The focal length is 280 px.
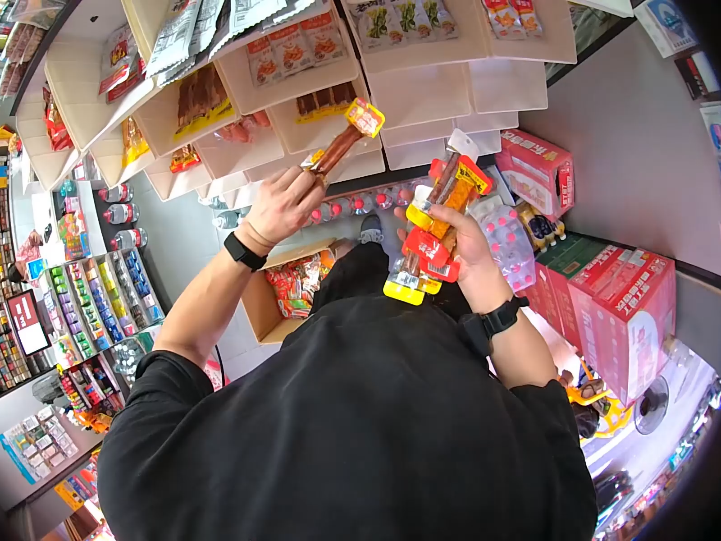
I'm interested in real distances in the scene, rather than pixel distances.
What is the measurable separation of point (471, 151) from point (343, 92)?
0.383 metres

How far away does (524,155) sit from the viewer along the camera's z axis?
31.60 inches

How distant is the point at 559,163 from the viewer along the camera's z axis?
692 millimetres

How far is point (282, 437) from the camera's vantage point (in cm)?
19.1

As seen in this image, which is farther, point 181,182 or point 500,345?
point 181,182

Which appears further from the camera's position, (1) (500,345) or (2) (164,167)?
(2) (164,167)

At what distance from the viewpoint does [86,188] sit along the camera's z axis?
43.21 inches

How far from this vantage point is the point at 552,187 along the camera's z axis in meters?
0.736

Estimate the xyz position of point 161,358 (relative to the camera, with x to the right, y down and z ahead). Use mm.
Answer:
(-247, 119, 272)

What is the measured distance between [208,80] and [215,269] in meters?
0.413

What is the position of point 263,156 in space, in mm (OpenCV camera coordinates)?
(-244, -288, 628)

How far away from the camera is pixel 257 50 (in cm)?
37.6

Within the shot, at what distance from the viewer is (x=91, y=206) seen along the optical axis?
1.121 metres

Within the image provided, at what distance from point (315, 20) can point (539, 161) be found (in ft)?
2.628

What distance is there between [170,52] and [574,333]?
4.815 ft

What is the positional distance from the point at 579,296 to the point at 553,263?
0.209 metres

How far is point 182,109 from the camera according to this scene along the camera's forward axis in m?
0.432

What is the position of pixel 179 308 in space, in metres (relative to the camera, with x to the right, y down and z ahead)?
(-0.254, 0.060, 0.331)

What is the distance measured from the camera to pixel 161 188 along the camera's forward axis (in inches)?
25.21

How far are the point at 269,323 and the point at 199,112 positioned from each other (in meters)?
1.177
